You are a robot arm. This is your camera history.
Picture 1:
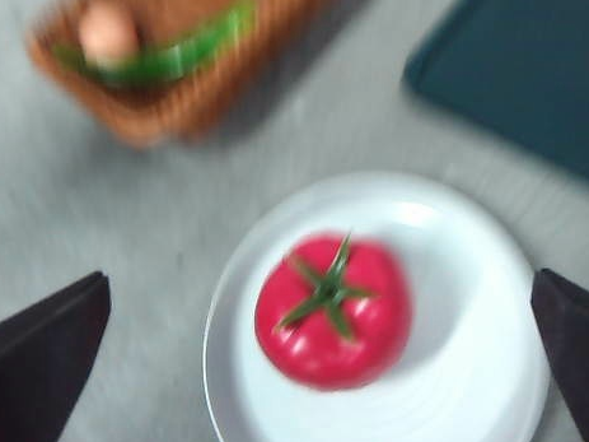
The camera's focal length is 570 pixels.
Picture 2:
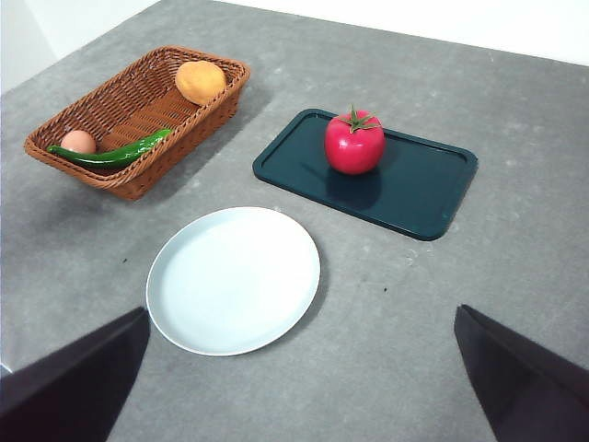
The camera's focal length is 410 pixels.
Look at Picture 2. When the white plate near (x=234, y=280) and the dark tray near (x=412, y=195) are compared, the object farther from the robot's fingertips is the dark tray.
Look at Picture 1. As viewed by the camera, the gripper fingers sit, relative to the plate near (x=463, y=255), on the left.
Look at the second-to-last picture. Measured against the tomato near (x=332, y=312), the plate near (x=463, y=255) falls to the right in the image.
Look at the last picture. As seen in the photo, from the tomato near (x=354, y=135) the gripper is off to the left.
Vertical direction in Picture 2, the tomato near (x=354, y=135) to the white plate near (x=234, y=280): down.
